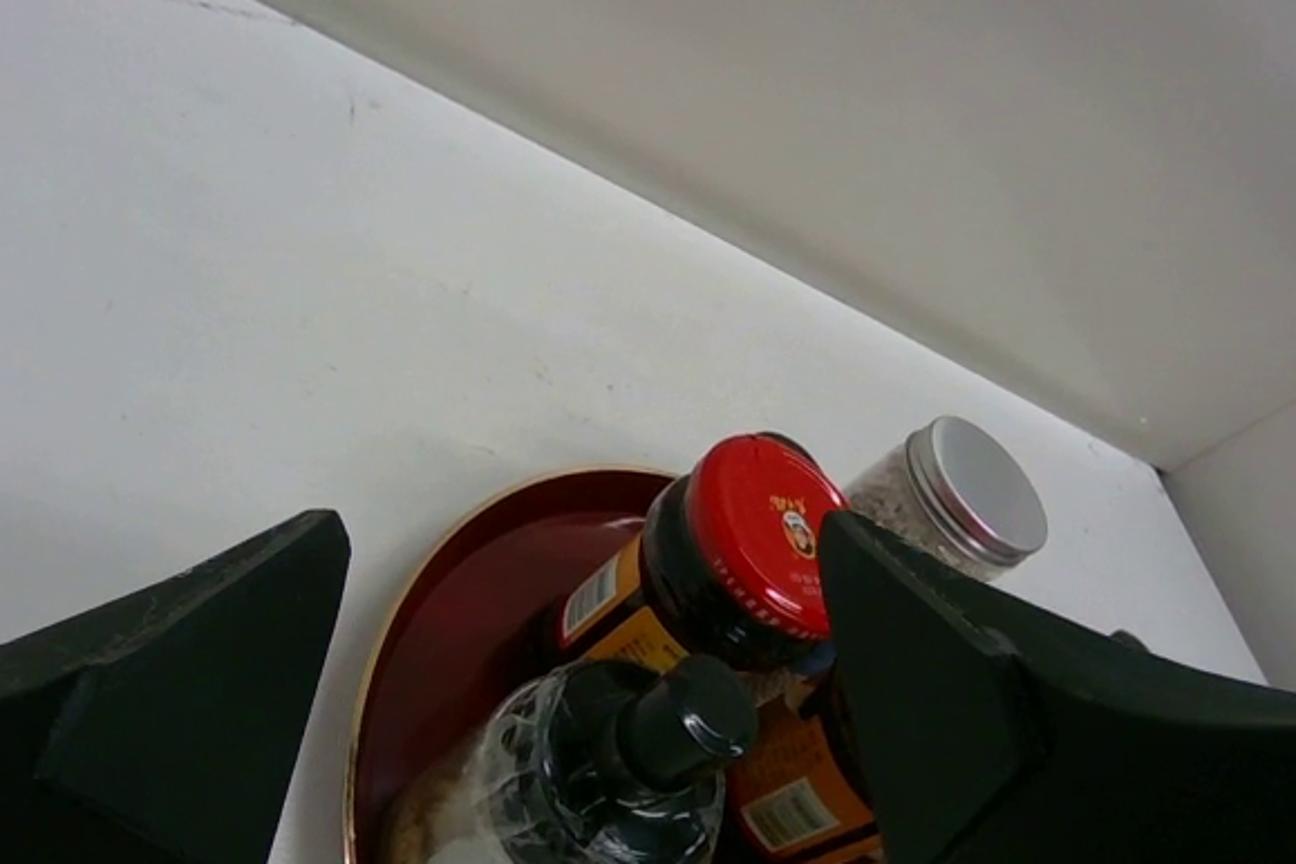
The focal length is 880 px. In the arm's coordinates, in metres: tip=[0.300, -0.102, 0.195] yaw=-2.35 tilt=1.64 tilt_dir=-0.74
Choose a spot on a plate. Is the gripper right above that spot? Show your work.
Plate: pixel (455, 650)
Going straight down, the gripper lands at: (269, 847)
Offset right in the picture ≈ 0.047 m
Offset up in the picture ≈ 0.077 m
Picture right, in the arm's axes = (cos(yaw), sin(yaw)) = (cos(-2.35), sin(-2.35)) = (-0.703, -0.711)
Picture up, in the arm's axes = (-sin(yaw), cos(yaw)) = (0.711, -0.703)
Move = offset right * picture right + offset up * picture up = 0.047 * (-0.703, -0.711) + 0.077 * (0.711, -0.703) = (0.022, -0.088) m
Target = tip + move = (0.300, -0.102) + (0.022, -0.088) = (0.322, -0.190) m
Distance to move = sqrt(0.022^2 + (-0.088)^2) = 0.091 m
Lined up (within 0.02 m)? 0.091 >= 0.02, so no
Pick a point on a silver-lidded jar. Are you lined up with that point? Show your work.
Silver-lidded jar: pixel (952, 493)
Going straight down, the gripper lands at: (269, 847)
Offset right in the picture ≈ 0.158 m
Offset up in the picture ≈ 0.097 m
Picture right, in the arm's axes = (cos(yaw), sin(yaw)) = (cos(-2.35), sin(-2.35)) = (-0.703, -0.711)
Picture up, in the arm's axes = (-sin(yaw), cos(yaw)) = (0.711, -0.703)
Move = offset right * picture right + offset up * picture up = 0.158 * (-0.703, -0.711) + 0.097 * (0.711, -0.703) = (-0.042, -0.181) m
Target = tip + move = (0.300, -0.102) + (-0.042, -0.181) = (0.258, -0.283) m
Distance to move = sqrt((-0.042)^2 + (-0.181)^2) = 0.186 m
Lined up (within 0.02 m)? 0.186 >= 0.02, so no
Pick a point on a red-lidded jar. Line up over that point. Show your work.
Red-lidded jar: pixel (719, 578)
Going straight down, the gripper lands at: (269, 847)
Offset right in the picture ≈ 0.073 m
Offset up in the picture ≈ 0.046 m
Picture right, in the arm's axes = (cos(yaw), sin(yaw)) = (cos(-2.35), sin(-2.35)) = (-0.703, -0.711)
Picture up, in the arm's axes = (-sin(yaw), cos(yaw)) = (0.711, -0.703)
Move = offset right * picture right + offset up * picture up = 0.073 * (-0.703, -0.711) + 0.046 * (0.711, -0.703) = (-0.019, -0.084) m
Target = tip + move = (0.300, -0.102) + (-0.019, -0.084) = (0.281, -0.186) m
Distance to move = sqrt((-0.019)^2 + (-0.084)^2) = 0.086 m
Already lined up (within 0.02 m)? 0.086 >= 0.02, so no
